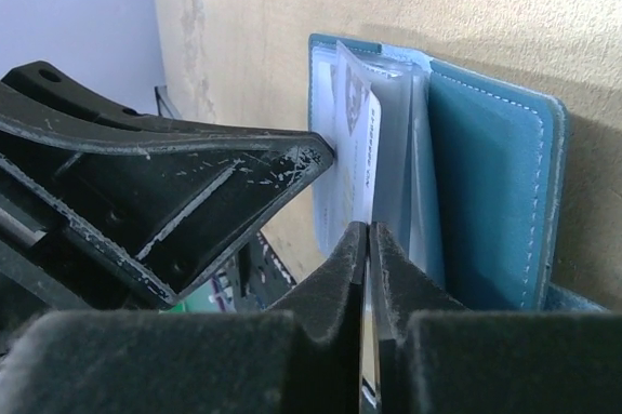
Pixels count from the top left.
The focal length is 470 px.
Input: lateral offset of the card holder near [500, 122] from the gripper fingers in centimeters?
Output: right by 3.2 centimetres
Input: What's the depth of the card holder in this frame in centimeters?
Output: 11.3 centimetres
